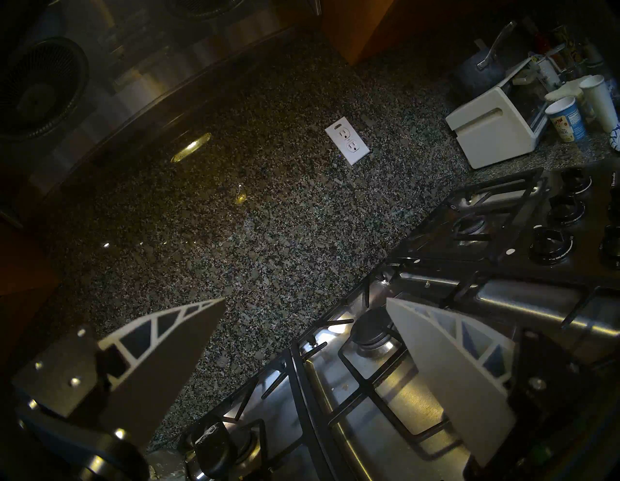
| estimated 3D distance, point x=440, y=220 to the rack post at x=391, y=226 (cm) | not visible |
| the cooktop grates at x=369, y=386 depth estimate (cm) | 26.0 |
